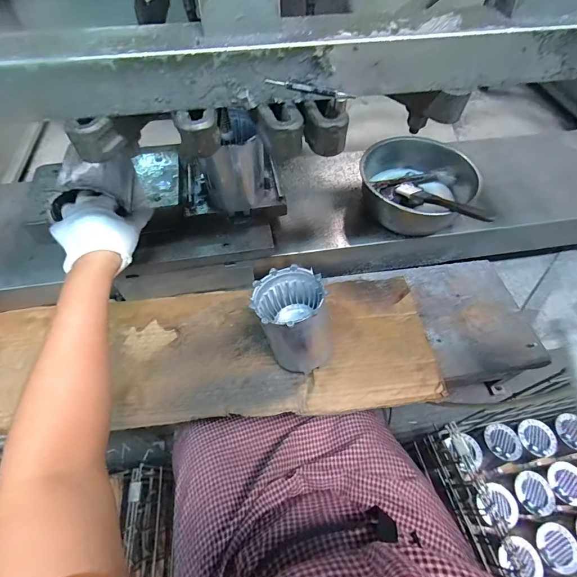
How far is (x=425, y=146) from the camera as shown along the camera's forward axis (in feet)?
1.94

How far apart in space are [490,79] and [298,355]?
358mm

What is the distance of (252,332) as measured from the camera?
0.52 metres

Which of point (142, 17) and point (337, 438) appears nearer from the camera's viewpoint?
point (142, 17)

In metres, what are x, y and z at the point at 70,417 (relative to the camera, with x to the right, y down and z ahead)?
(-0.188, 0.111, 0.291)

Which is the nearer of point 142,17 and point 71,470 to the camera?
point 71,470

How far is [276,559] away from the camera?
39.4 centimetres

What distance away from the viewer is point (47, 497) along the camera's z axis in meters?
0.24

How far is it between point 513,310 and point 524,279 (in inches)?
6.38

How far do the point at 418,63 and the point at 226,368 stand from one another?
0.42 meters

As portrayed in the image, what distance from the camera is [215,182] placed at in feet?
1.57

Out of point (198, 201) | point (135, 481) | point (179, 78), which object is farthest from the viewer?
point (135, 481)

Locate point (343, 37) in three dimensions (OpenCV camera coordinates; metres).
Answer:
(0.040, -0.182, 0.244)

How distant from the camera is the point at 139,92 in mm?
245

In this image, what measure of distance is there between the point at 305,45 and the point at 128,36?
0.13 m

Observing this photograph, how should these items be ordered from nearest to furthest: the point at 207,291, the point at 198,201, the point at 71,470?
the point at 71,470
the point at 198,201
the point at 207,291

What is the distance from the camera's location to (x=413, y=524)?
1.536 feet

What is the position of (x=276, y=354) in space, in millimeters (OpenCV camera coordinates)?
(-16, 92, 471)

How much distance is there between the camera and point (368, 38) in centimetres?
24.3

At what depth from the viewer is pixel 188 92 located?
0.25 metres

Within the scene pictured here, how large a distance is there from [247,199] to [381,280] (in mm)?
262

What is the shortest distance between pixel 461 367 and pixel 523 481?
516 mm

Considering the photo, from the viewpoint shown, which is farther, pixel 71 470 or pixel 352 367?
pixel 352 367
